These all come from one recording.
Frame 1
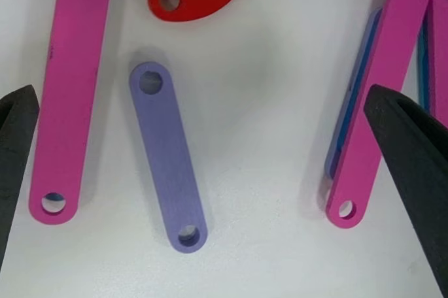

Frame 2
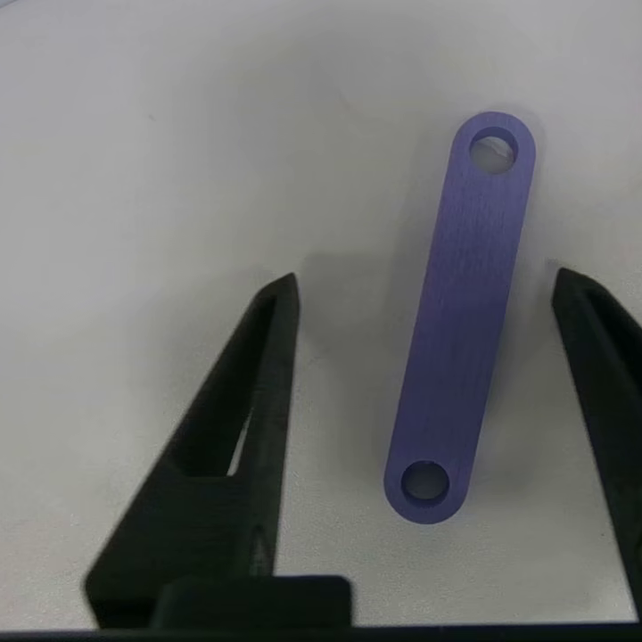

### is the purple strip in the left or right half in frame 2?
right

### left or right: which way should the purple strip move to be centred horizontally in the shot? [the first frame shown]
right

